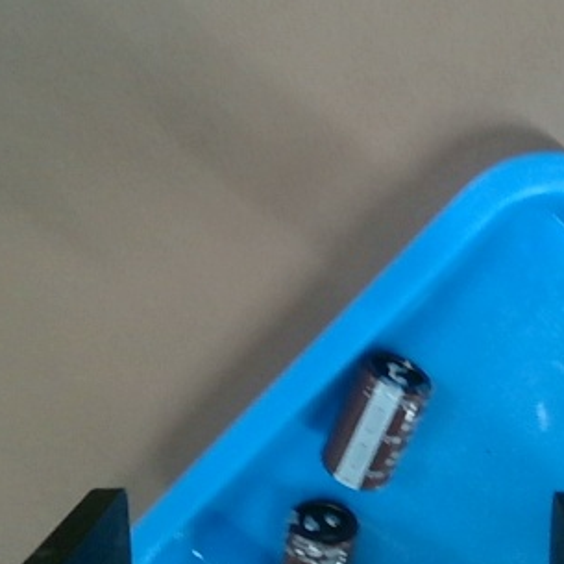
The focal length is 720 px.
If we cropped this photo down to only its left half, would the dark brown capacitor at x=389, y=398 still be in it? no
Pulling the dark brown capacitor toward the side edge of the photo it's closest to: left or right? right
